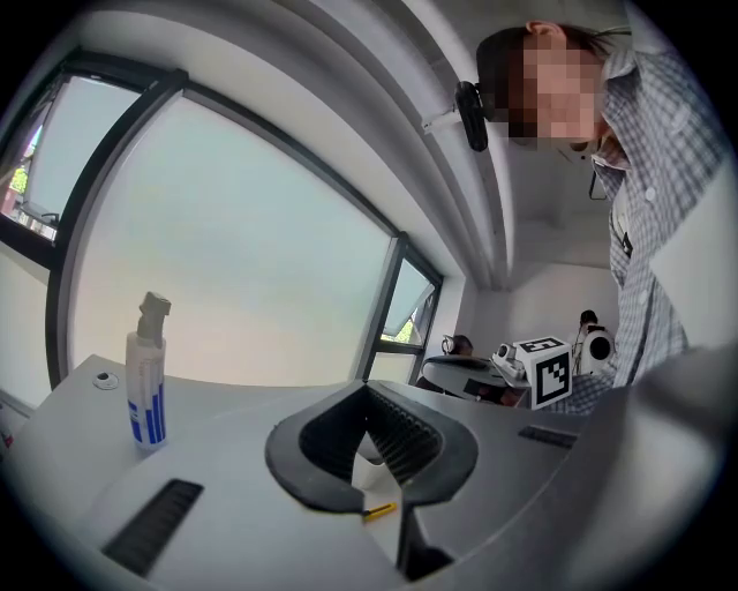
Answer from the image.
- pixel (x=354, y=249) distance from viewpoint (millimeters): 1104
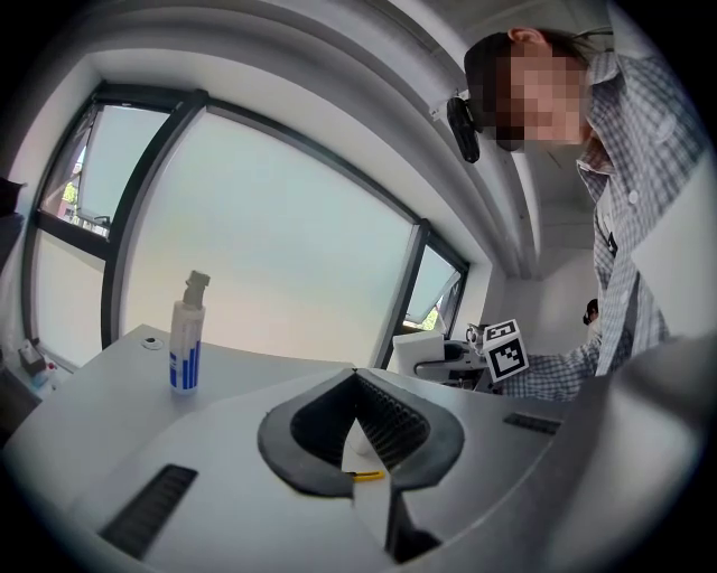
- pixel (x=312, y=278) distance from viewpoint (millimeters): 925
